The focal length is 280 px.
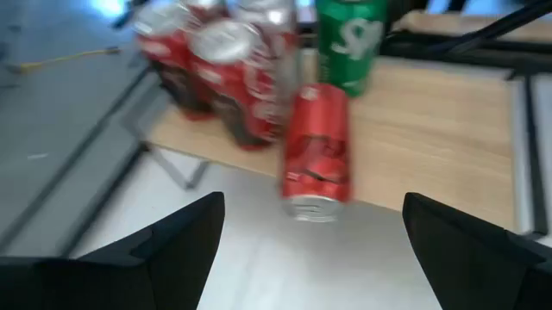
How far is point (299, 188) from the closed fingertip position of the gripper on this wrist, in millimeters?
108

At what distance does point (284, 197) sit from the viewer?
22.8 cm

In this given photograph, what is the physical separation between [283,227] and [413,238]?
0.332m

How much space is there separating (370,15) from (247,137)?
0.158 m

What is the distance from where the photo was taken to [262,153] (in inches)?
12.32

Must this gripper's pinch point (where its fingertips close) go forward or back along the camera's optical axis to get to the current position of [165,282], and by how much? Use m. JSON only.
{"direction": "back", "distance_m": 0.038}

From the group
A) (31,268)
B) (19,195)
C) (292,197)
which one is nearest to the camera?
(31,268)

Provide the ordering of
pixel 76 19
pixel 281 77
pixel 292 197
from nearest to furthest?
pixel 292 197 → pixel 281 77 → pixel 76 19

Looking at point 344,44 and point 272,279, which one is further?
point 272,279

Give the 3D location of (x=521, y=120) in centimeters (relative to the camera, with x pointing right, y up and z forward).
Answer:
(25.6, 3.9, 29.1)

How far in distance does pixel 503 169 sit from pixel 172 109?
1.246 feet

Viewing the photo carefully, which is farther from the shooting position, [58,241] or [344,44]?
[58,241]

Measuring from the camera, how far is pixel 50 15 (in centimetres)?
292.5

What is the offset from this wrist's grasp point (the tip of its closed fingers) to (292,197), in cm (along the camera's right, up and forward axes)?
(0.1, -1.2, 11.0)

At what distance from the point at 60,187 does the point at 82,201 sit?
0.687 ft

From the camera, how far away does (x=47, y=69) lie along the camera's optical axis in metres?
2.408

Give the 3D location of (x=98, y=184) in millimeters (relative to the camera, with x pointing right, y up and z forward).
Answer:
(-1057, -158, 1630)

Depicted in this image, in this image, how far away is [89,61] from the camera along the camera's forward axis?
237.5 centimetres

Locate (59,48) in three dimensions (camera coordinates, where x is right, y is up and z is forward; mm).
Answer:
(-2010, 1007, 2541)

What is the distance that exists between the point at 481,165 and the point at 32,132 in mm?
2605

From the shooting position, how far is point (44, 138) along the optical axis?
1.924m

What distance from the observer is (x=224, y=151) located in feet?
1.057

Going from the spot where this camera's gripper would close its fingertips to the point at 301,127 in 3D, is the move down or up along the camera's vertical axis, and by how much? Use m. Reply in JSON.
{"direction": "up", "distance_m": 0.046}

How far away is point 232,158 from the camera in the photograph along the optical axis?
0.316 meters

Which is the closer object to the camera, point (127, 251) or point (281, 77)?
point (127, 251)

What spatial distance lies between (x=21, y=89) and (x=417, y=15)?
296.9 cm

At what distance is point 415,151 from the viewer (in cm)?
28.8
